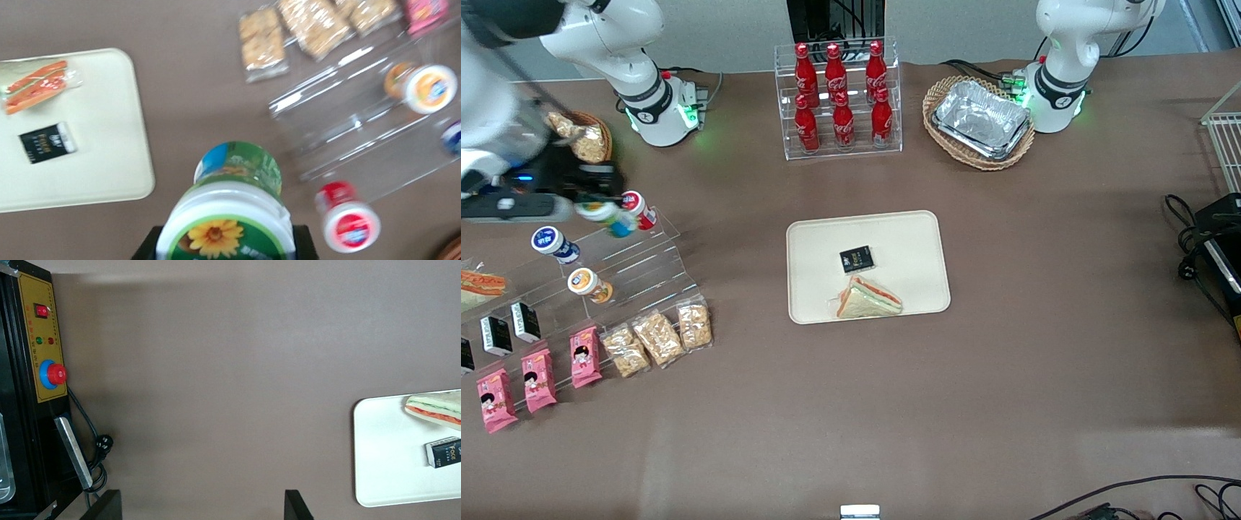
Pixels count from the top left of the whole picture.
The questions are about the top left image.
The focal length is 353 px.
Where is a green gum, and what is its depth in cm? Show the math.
Location: (225, 259)
Edge pixels: (157, 247), (292, 224)
Size in pixels = sqrt((292 - 157)^2 + (247 - 224)^2) = 137 px
True size: about 5.1 cm
Distance from the camera = focal length * true size / size in pixels = 353 * 5.1 / 137 = 13.1 cm
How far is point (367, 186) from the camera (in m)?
0.62
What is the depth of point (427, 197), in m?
0.63
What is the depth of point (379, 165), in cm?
61.7
